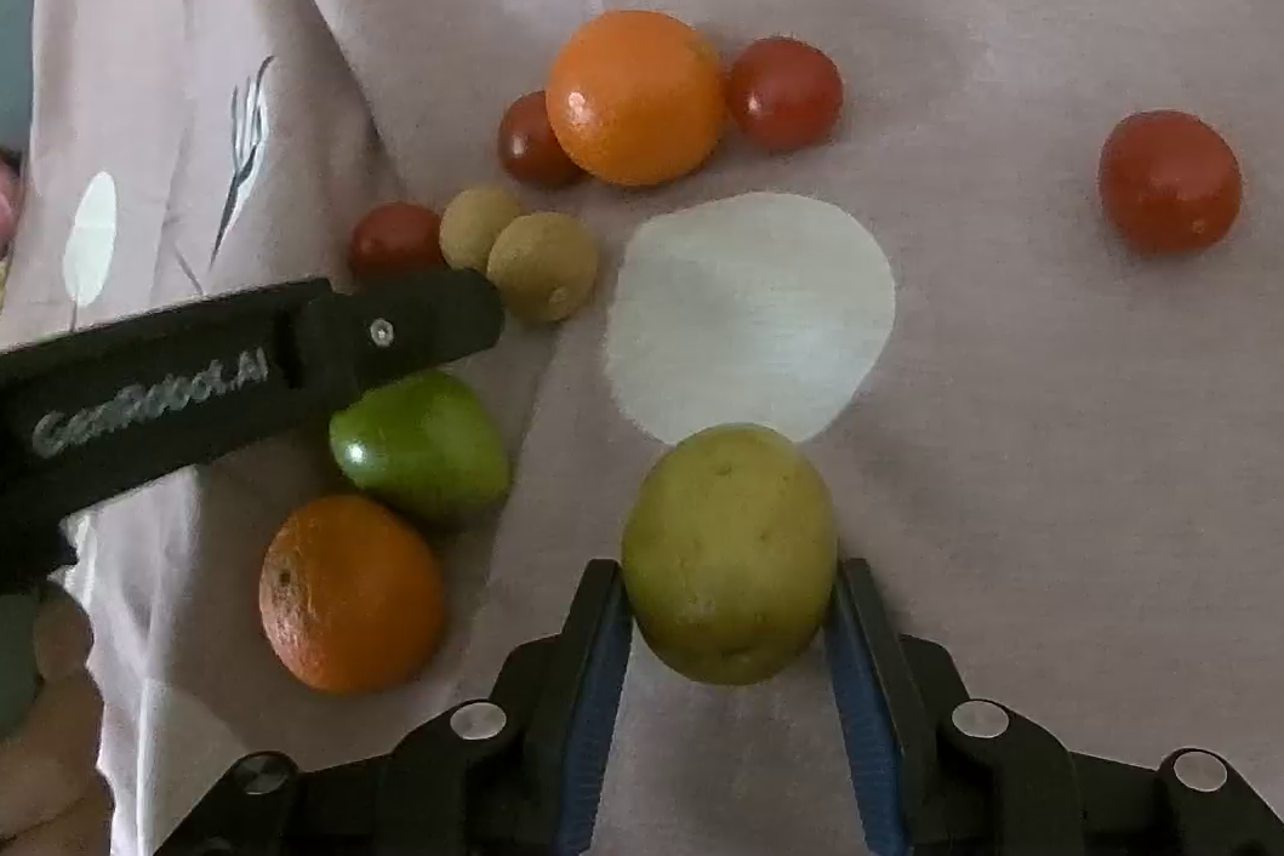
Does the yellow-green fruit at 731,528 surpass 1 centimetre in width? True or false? true
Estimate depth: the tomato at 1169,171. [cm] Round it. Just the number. 12
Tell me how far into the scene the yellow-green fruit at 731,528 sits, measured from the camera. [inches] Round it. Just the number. 4
